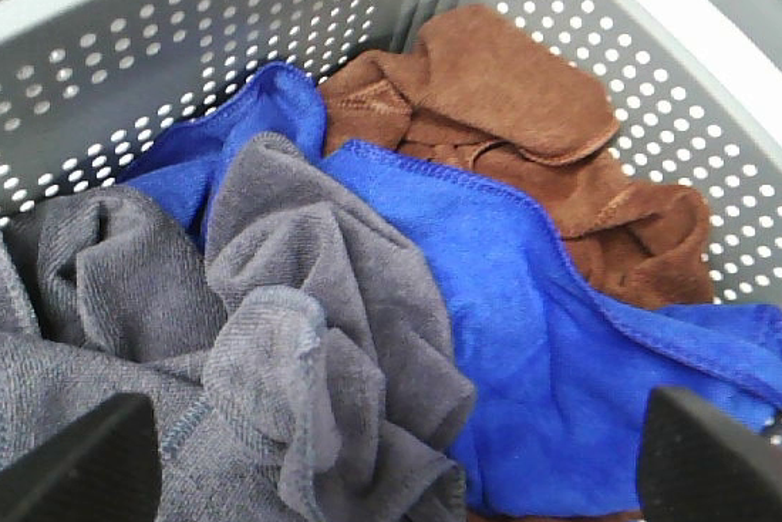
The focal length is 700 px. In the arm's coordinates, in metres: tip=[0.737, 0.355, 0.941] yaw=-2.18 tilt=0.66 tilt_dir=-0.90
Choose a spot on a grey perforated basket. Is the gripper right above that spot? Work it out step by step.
Grey perforated basket: pixel (67, 74)
Where the gripper would land: (334, 443)
Error right in the image ≈ -0.084 m
Error up in the image ≈ 0.110 m
Image right, in the arm's axes = (cos(yaw), sin(yaw)) = (cos(-2.18), sin(-2.18)) = (-0.572, -0.820)
Image up, in the arm's axes = (-sin(yaw), cos(yaw)) = (0.820, -0.572)
Move = error right × image right + error up × image up = -0.084 × (-0.572, -0.820) + 0.110 × (0.820, -0.572) = (0.138, 0.006) m
Target = tip + move = (0.737, 0.355) + (0.138, 0.006) = (0.875, 0.361) m
Length of the move = √(0.138² + 0.006²) = 0.138 m
Lined up (within 0.02 m)? 0.138 ≥ 0.02, so no
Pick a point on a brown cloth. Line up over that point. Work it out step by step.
Brown cloth: pixel (481, 101)
Where the gripper would land: (334, 443)
Error right in the image ≈ 0.071 m
Error up in the image ≈ 0.146 m
Image right, in the arm's axes = (cos(yaw), sin(yaw)) = (cos(-2.18), sin(-2.18)) = (-0.572, -0.820)
Image up, in the arm's axes = (-sin(yaw), cos(yaw)) = (0.820, -0.572)
Move = error right × image right + error up × image up = 0.071 × (-0.572, -0.820) + 0.146 × (0.820, -0.572) = (0.079, -0.142) m
Target = tip + move = (0.737, 0.355) + (0.079, -0.142) = (0.816, 0.213) m
Length of the move = √(0.079² + (-0.142)²) = 0.162 m
Lined up to begin with (within 0.02 m)? 0.162 ≥ 0.02, so no
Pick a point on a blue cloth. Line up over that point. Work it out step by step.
Blue cloth: pixel (563, 361)
Where the gripper would land: (334, 443)
Error right in the image ≈ 0.110 m
Error up in the image ≈ 0.036 m
Image right, in the arm's axes = (cos(yaw), sin(yaw)) = (cos(-2.18), sin(-2.18)) = (-0.572, -0.820)
Image up, in the arm's axes = (-sin(yaw), cos(yaw)) = (0.820, -0.572)
Move = error right × image right + error up × image up = 0.110 × (-0.572, -0.820) + 0.036 × (0.820, -0.572) = (-0.033, -0.111) m
Target = tip + move = (0.737, 0.355) + (-0.033, -0.111) = (0.704, 0.244) m
Length of the move = √((-0.033)² + (-0.111)²) = 0.116 m
Lined up to begin with (within 0.02 m)? 0.116 ≥ 0.02, so no
